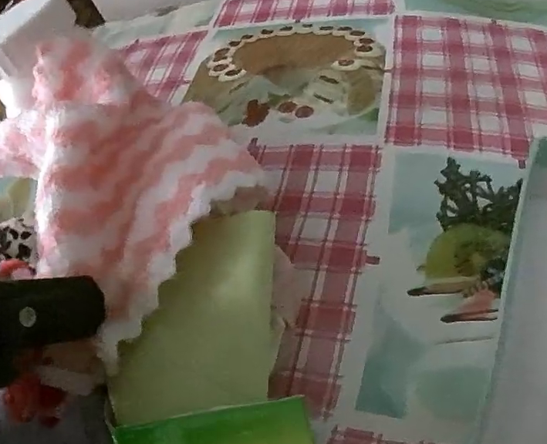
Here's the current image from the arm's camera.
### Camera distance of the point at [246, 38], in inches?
11.8

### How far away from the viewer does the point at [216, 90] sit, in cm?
27.1

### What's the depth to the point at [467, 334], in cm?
14.6

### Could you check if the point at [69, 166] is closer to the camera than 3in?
No

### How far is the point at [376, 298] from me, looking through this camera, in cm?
16.2

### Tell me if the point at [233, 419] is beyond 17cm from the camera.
No

